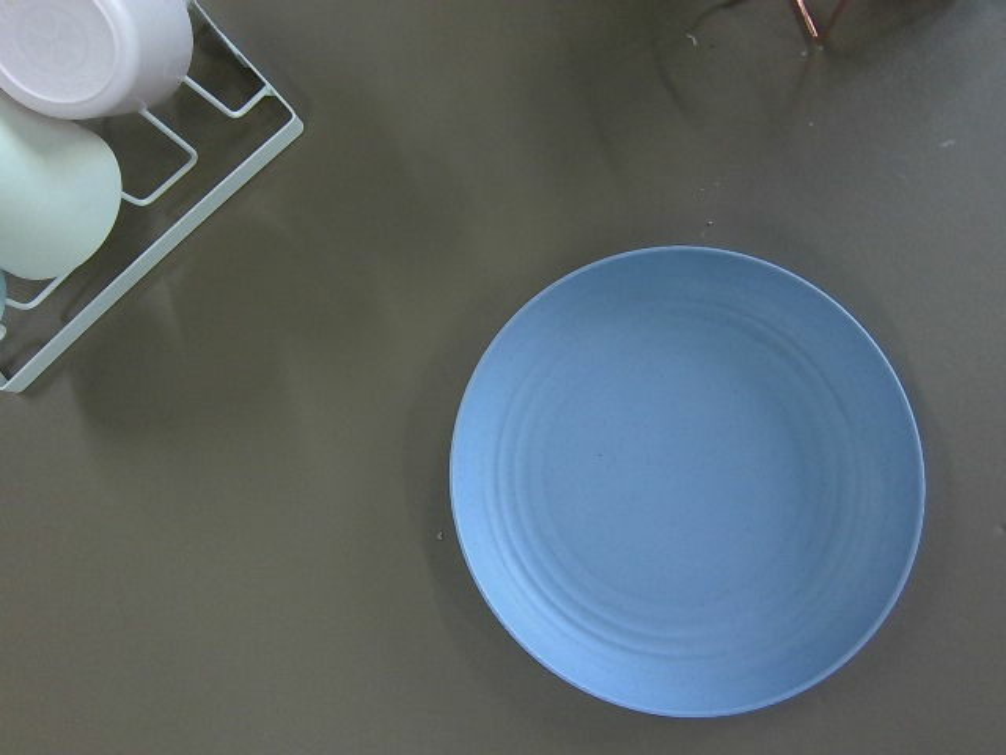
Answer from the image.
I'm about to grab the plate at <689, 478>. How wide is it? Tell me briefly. Somewhere near 9 inches.
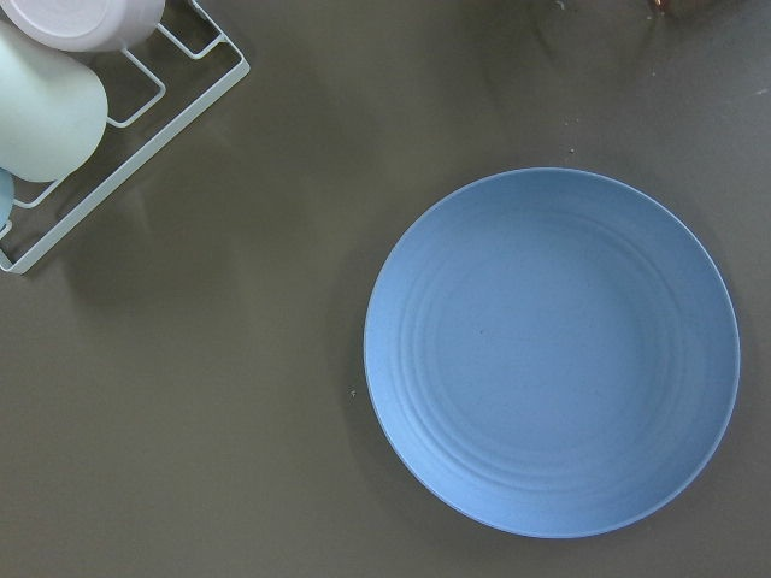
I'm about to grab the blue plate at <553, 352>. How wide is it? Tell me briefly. Somewhere near 9 inches.
